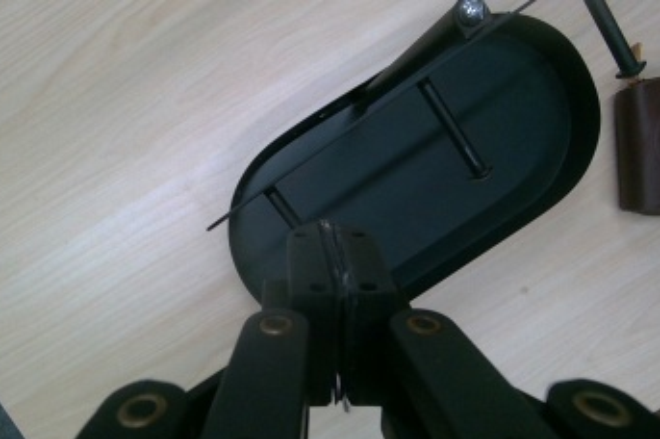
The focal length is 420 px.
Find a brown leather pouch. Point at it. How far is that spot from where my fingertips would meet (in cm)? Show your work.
Where the fingertips would meet: at (322, 259), depth ≈ 11.4 cm
Brown leather pouch: at (657, 103), depth ≈ 30.9 cm
Forward = object depth - fingertip depth = 30.9 - 11.4 = 19.5 cm
Right of the fingertips ≈ 26.6 cm
Down from the fingertips ≈ -10.3 cm
Total distance = sqrt(forward^2 + right^2 + down^2) = sqrt(19.5^2 + 26.6^2 + (-10.3)^2) = 34.6 cm
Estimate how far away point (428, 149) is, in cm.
32.8
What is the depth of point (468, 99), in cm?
32.6
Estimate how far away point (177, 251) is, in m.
0.328
